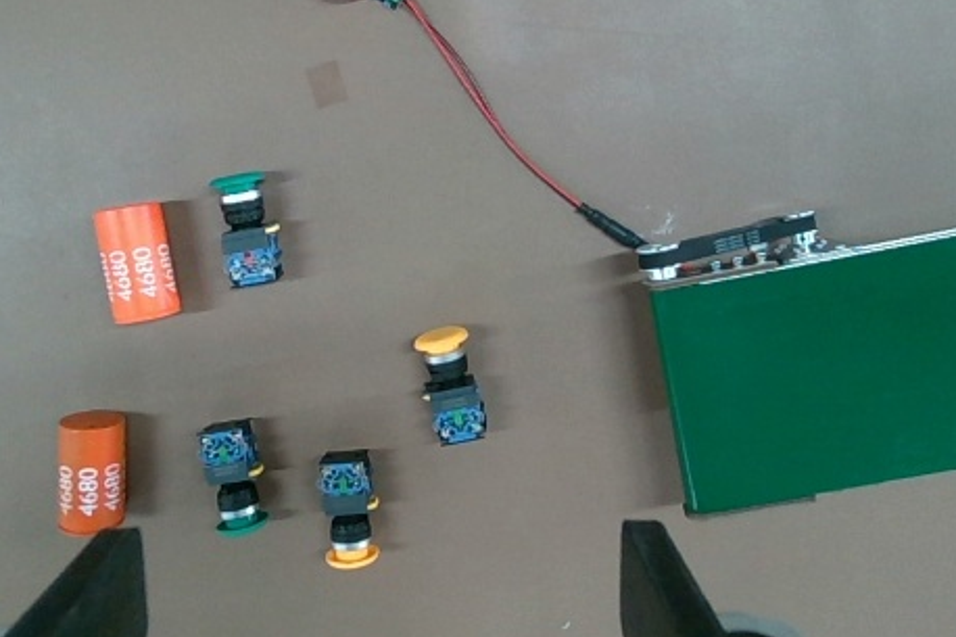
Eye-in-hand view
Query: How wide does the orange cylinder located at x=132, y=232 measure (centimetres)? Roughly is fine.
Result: Approximately 5 cm.
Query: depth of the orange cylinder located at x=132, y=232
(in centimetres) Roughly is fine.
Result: Its depth is about 56 cm.
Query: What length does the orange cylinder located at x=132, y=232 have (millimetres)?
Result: Looks like 79 mm.
